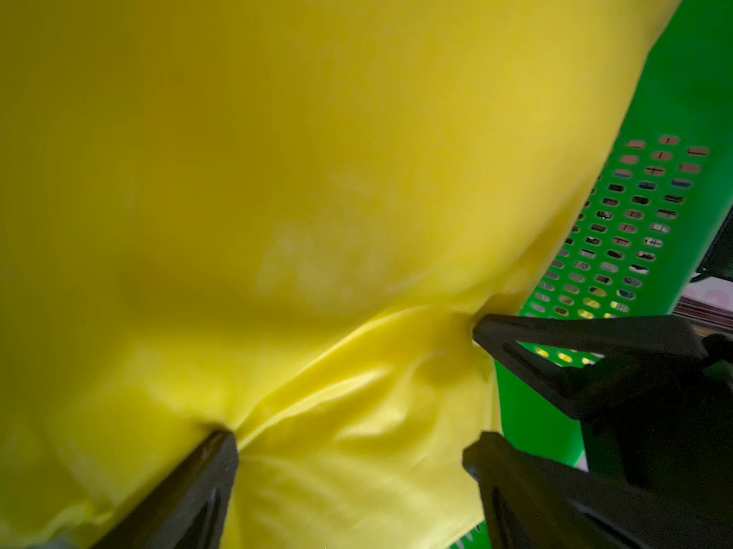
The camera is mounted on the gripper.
**Distance of pixel (713, 171) from the lens? Use cm.**
About 15.1 cm

**How far is pixel (369, 418) to pixel (523, 34)? Use cm.**
About 12.3 cm

**How far from the camera would you say pixel (394, 298) is? Use cm.**
About 11.1 cm

**How far is pixel (673, 157) from me, looking through this camera? Use cm.**
About 15.9 cm

**Please tell me the depth of pixel (314, 396) as seen from the camera. Use cm.**
About 10.9 cm

**depth from camera for pixel (718, 307)
Use cm.**
About 45.1 cm

**Measured from the camera, is pixel (369, 418) farther than pixel (523, 34)? Return a boolean.**
True

